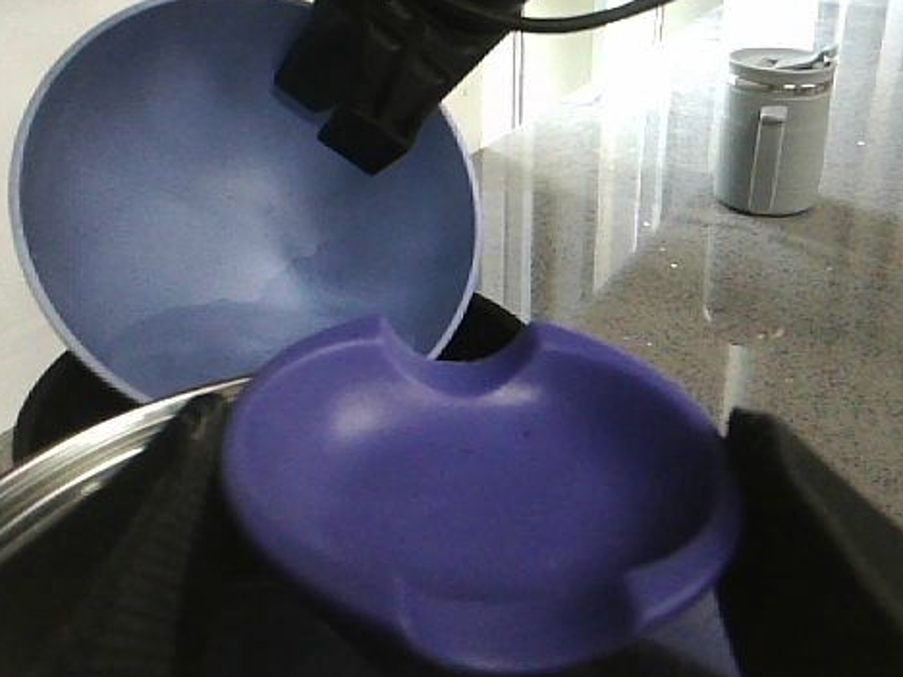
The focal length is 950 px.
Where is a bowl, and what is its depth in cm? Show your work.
Pixel: (190, 230)
Endpoints: (12, 221), (463, 148)
Span in the image = √((463 - 12)² + (221 - 148)²) = 457 px
Actual span ≈ 14.3 cm
Depth = focal length × actual span / span in the image = 950 × 14.3 / 457 = 29.7 cm
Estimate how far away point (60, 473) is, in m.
0.159
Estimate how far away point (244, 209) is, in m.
0.336
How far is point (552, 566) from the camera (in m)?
0.099
